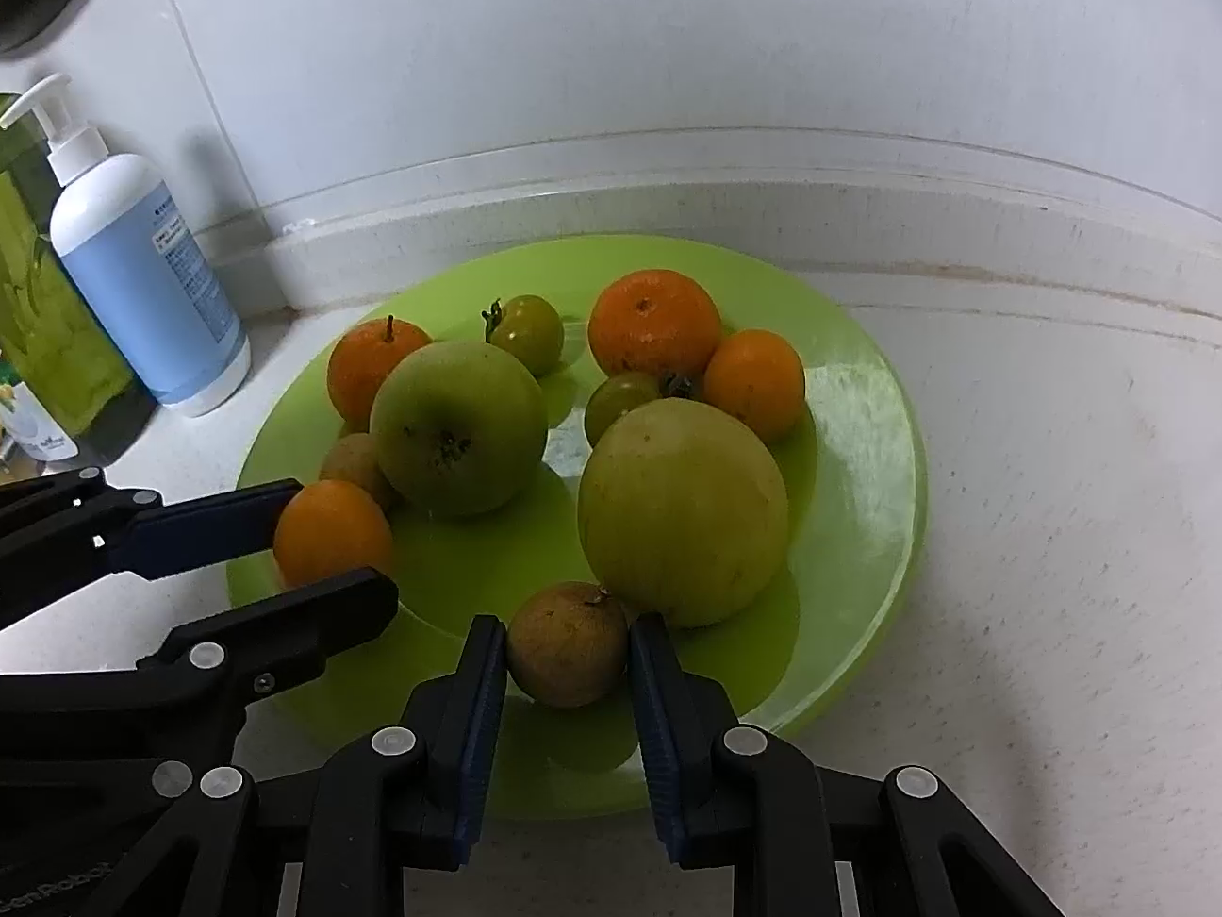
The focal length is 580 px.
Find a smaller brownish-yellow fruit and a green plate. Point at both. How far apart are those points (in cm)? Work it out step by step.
Smaller brownish-yellow fruit: pixel (566, 641), depth ≈ 11.0 cm
Green plate: pixel (785, 653), depth ≈ 12.1 cm
Gap across the image ≈ 5.0 cm
Depth gap = 12.1 - 11.0 = 1.1 cm
Distance = √(gap across the image² + depth gap²) = √(5.0² + 1.1²) = 5.1 cm
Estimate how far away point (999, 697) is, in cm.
11.4
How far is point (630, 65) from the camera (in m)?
0.192
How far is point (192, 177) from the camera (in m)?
0.239
